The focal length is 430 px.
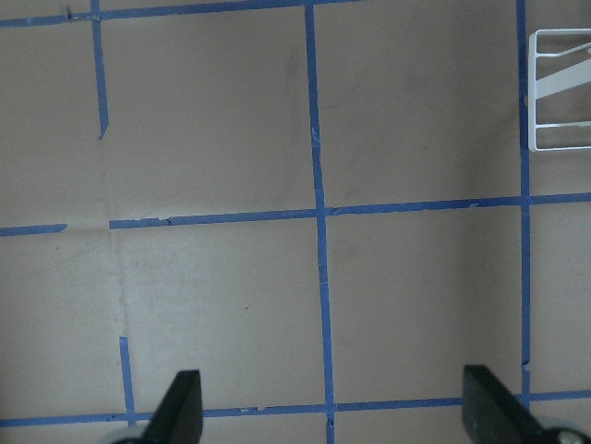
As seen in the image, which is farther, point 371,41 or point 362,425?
point 362,425

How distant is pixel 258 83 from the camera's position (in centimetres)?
49.0

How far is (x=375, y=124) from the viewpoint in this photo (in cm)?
49.2

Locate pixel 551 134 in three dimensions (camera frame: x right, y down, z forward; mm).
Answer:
(290, -100, 489)

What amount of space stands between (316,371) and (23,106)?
1.526 ft

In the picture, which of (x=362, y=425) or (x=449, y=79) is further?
(x=362, y=425)

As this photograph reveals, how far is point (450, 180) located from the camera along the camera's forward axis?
497 millimetres

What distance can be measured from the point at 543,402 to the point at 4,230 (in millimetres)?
684

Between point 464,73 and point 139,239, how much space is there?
0.42m

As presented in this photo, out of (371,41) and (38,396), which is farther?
(38,396)

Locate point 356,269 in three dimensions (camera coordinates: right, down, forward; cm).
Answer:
(7.0, 5.6, 50.9)

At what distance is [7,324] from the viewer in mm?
523

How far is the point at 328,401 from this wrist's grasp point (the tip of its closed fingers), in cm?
40.0

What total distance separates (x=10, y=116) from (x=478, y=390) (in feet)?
1.85

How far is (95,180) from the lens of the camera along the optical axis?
1.655 ft

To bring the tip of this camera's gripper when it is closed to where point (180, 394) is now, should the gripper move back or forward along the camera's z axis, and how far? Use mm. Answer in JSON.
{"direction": "back", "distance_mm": 33}

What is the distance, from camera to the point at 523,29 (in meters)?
0.48

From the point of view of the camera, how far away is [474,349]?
516mm

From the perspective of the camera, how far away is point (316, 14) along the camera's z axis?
482mm

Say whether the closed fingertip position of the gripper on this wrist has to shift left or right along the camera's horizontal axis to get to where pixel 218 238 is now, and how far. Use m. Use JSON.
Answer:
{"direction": "left", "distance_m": 0.105}

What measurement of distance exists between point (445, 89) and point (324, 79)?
0.14 m

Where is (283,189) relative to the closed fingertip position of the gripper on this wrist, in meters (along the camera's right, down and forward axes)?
(-0.027, -0.096, 0.341)

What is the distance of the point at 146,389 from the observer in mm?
528

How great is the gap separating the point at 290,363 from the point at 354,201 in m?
0.21

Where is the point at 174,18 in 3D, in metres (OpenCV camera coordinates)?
(-0.138, -0.229, 0.485)
